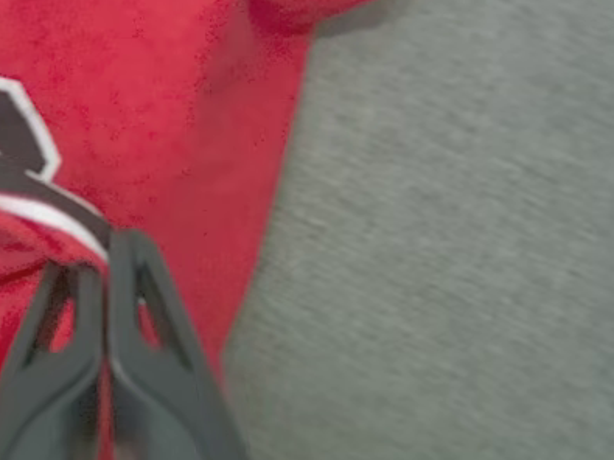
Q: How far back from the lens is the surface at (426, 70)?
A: 0.202 m
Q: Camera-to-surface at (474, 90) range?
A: 0.202 m
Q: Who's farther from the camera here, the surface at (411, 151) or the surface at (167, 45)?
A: the surface at (411, 151)
